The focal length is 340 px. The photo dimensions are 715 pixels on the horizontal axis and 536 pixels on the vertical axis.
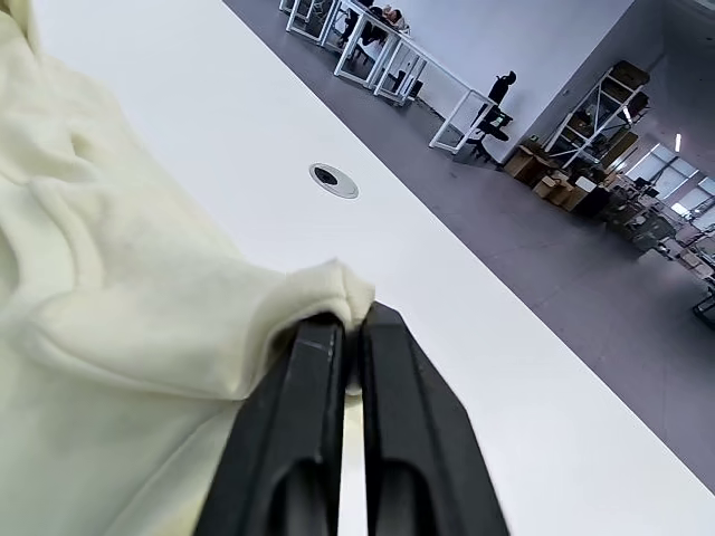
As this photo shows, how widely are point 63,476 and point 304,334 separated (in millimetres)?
111

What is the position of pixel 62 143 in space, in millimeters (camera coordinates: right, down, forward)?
(-170, -83, 195)

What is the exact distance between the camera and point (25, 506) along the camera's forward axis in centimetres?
10.4

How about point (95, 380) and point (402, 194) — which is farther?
point (402, 194)

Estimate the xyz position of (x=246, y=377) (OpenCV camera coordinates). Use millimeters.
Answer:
(-34, 28, 106)

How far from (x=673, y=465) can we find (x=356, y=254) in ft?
1.08

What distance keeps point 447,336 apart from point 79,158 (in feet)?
0.89

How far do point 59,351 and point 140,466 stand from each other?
5.7cm

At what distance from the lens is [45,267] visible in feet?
0.50

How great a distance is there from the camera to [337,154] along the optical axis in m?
0.41

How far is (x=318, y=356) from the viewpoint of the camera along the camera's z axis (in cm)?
6.8

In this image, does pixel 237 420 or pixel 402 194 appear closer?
pixel 237 420

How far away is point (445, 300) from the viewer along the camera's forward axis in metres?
0.30

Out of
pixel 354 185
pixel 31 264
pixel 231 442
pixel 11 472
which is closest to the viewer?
pixel 231 442

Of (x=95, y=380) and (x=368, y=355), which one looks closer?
(x=368, y=355)

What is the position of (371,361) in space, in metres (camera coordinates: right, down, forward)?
(0.003, 0.015, 0.067)

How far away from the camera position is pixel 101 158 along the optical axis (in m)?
0.21

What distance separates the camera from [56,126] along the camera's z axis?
0.20 meters

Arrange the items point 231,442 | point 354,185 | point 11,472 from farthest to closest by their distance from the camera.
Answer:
point 354,185 → point 11,472 → point 231,442

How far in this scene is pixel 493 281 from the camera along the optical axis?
0.37 metres

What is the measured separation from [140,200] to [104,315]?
0.08 m

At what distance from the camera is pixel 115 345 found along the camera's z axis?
0.14 meters

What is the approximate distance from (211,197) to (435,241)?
0.754 ft
